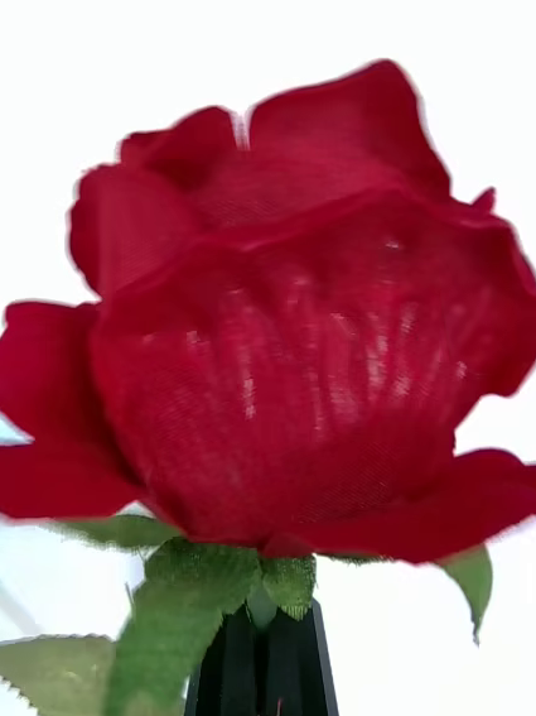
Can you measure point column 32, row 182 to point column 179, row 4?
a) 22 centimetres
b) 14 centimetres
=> b)
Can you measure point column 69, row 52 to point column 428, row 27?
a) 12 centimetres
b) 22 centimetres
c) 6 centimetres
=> b)
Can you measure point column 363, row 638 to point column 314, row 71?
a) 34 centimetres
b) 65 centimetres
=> a)
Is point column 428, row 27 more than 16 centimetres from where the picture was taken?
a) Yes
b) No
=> a)
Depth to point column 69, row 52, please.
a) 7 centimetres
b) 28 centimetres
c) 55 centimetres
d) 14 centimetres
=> b)
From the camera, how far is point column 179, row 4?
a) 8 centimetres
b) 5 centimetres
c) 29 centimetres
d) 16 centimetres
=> c)
